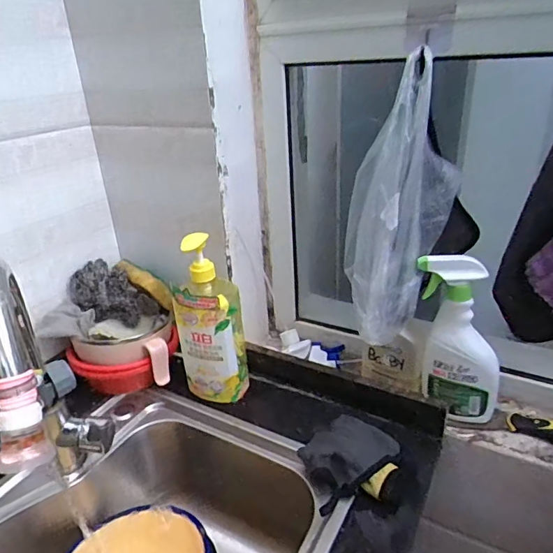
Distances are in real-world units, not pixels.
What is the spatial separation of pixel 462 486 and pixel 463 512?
1.91 inches

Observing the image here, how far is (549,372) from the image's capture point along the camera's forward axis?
0.81 metres

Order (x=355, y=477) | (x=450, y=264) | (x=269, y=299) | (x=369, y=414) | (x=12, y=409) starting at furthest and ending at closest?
(x=269, y=299), (x=369, y=414), (x=450, y=264), (x=355, y=477), (x=12, y=409)

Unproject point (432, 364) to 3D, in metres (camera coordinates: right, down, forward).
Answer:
(0.220, 0.124, 0.642)

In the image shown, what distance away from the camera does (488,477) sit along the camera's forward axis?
2.105 ft

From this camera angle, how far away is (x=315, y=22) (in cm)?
61.3

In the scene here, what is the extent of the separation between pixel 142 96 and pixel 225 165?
0.16m

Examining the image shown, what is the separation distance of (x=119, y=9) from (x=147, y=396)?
57.2 cm

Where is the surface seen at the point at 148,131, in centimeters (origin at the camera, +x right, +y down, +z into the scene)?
(-19.7, -22.3, 70.0)

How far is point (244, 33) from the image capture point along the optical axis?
0.65 meters

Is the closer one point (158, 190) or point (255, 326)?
point (158, 190)

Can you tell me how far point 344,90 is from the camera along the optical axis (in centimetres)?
118.3

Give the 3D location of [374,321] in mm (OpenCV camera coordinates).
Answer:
(131, 60, 609)

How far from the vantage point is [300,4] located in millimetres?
606

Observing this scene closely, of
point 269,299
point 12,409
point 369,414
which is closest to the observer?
point 12,409

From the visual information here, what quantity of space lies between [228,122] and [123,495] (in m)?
0.59

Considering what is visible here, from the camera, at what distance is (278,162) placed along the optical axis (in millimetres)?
721

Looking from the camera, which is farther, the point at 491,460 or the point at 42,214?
the point at 42,214

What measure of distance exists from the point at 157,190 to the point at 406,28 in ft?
1.41

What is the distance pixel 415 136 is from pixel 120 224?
52.2 centimetres

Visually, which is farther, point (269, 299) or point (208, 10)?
point (269, 299)

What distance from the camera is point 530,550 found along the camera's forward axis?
65.2 centimetres

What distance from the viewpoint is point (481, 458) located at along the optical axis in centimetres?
63.8
